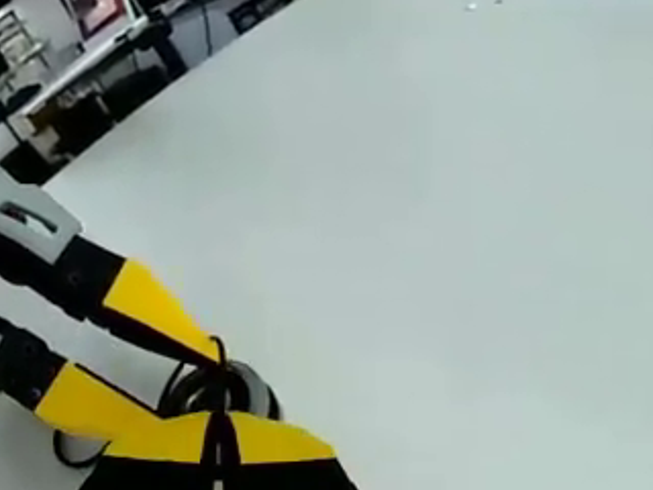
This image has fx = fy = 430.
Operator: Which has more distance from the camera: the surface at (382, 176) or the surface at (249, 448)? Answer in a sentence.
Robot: The surface at (382, 176), it's more distant.
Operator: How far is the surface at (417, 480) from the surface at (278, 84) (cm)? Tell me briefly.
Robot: Looks like 38.1 cm.
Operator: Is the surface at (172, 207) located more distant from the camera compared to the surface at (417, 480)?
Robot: Yes
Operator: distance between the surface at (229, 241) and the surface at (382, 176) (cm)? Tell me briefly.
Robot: Somewhere around 9.3 cm.
